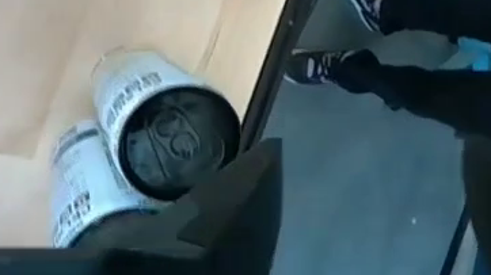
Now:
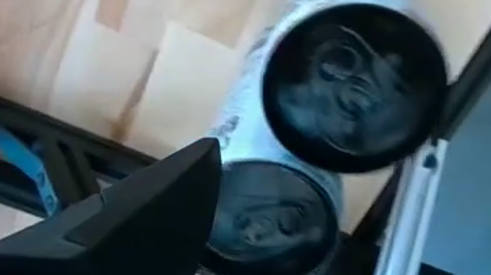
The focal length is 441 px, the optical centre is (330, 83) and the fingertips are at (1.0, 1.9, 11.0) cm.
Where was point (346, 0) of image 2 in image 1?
[168, 84]
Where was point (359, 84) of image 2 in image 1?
[183, 138]
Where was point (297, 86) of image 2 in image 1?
[143, 150]
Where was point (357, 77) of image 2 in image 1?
[181, 134]
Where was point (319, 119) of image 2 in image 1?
[163, 168]
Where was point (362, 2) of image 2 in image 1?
[178, 83]
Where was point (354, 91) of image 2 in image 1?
[182, 143]
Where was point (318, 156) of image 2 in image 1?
[165, 193]
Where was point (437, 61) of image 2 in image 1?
[230, 112]
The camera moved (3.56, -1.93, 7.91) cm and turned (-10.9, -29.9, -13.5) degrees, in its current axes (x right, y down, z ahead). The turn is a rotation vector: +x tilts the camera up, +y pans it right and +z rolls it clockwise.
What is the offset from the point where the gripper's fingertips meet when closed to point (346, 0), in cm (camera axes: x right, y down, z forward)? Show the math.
Same point in image 1: (168, 84)
Lens distortion: small
Without the rotation = (168, 84) rotated by (10.9, 29.9, 13.5) degrees = (418, -10)
Parallax in x = 418 − 346 = 72 px
Pixels from centre = 418 − 330 = 88 px
Depth = (focal length × move right − pixels from centre × move ahead) / parallax = (441 × 3.56 − 88 × 7.91) / 72 = (1569.96 − 696.08) / 72 = 873.88 / 72 = 12.1 cm
Right of the camera = (x − centre x) × depth / focal length = (346 − 330) × 12.1 / 441 = 0.4 cm
Down from the camera = (y − centre y) × depth / focal length = (0 − 83) × 12.1 / 441 = -2.3 cm
Offset = (right, down, depth) − fingertips = (0.4, -2.3, 12.1) − (1.0, 1.9, 11.0) = (-0.6, -4.2, 1.1) cm
Between the fingers? no
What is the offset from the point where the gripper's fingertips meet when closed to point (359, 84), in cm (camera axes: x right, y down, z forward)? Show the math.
Same point in image 1: (183, 138)
Lens distortion: small
Without the rotation = (183, 138) rotated by (10.9, 29.9, 13.5) degrees = (420, 45)
Parallax in x = 420 − 359 = 61 px
Pixels from centre = 420 − 330 = 90 px
Depth = (focal length × move right − pixels from centre × move ahead) / parallax = (441 × 3.56 − 90 × 7.91) / 61 = (1569.96 − 711.9) / 61 = 858.06 / 61 = 14.1 cm
Right of the camera = (x − centre x) × depth / focal length = (359 − 330) × 14.1 / 441 = 0.9 cm
Down from the camera = (y − centre y) × depth / focal length = (84 − 83) × 14.1 / 441 = 0.0 cm
Offset = (right, down, depth) − fingertips = (0.9, 0.0, 14.1) − (1.0, 1.9, 11.0) = (-0.1, -1.9, 3.1) cm
Between the fingers? no
